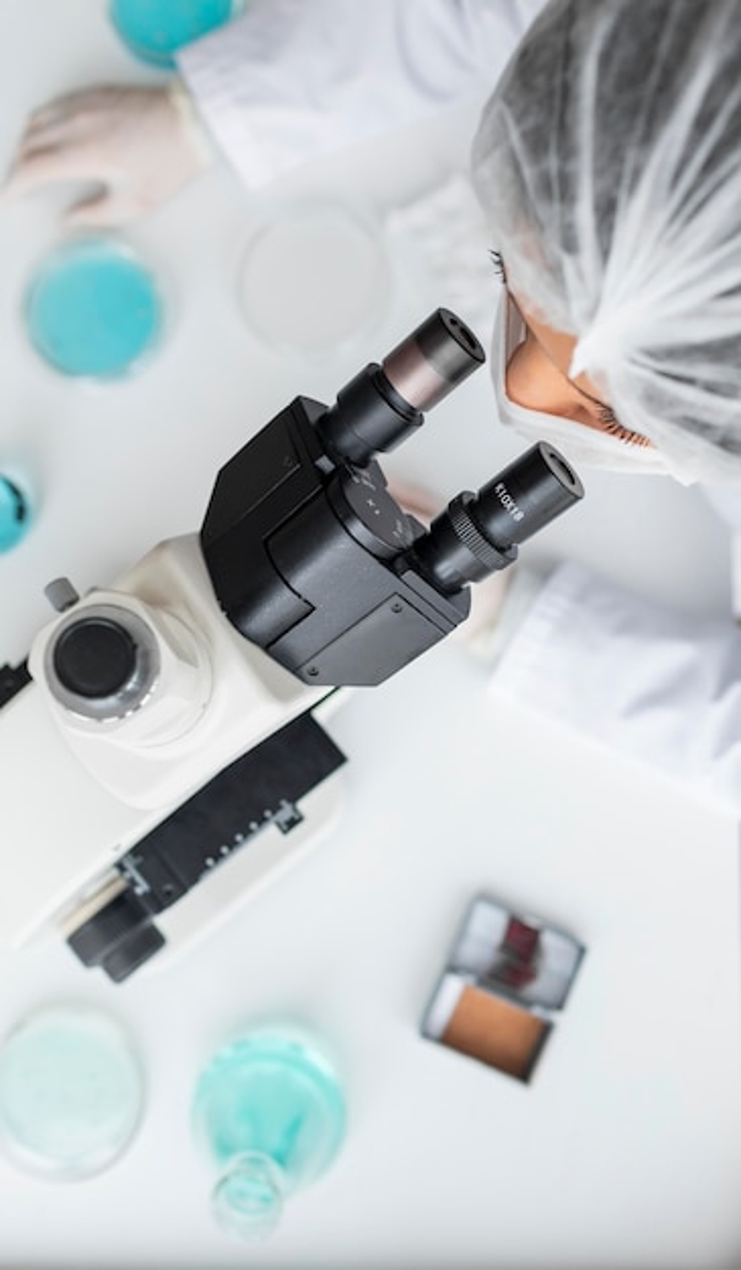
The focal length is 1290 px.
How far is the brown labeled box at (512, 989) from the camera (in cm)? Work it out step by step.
Edge pixels: (536, 917), (471, 1058)
Physical span ~ 11.7 cm
Span in the image = sqrt((536 - 471)**2 + (1058 - 917)**2) = 155 px
Distance from the camera = focal length * physical span / span in the image = 1290 * 11.7 / 155 = 97.4 cm
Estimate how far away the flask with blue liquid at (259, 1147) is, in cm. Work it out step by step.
Edge pixels: (263, 1027), (263, 1237)
Physical span ~ 15.7 cm
Span in the image = 1237 - 1027 = 210 px
Distance from the camera = focal length * physical span / span in the image = 1290 * 15.7 / 210 = 96.4 cm
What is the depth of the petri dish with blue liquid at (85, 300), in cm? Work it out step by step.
Edge pixels: (91, 238), (91, 379)
Physical span ~ 10.4 cm
Span in the image = 379 - 238 = 141 px
Distance from the camera = focal length * physical span / span in the image = 1290 * 10.4 / 141 = 95.1 cm
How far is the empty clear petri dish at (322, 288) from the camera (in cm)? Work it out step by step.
Edge pixels: (238, 278), (389, 278)
Physical span ~ 11.4 cm
Span in the image = 389 - 238 = 151 px
Distance from the camera = focal length * physical span / span in the image = 1290 * 11.4 / 151 = 97.4 cm
